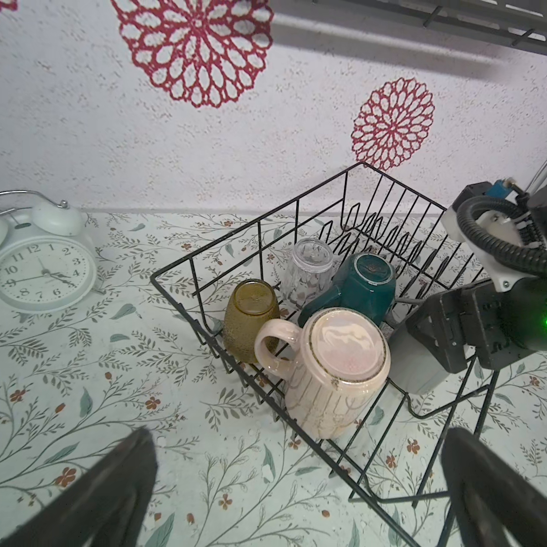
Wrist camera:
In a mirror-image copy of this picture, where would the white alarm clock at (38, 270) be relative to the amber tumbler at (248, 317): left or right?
Right

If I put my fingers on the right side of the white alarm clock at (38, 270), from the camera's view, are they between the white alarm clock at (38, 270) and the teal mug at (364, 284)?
Yes

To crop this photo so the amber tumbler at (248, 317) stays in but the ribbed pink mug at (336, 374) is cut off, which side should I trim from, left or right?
Right

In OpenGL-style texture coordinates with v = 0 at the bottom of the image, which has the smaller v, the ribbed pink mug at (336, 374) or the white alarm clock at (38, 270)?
The ribbed pink mug

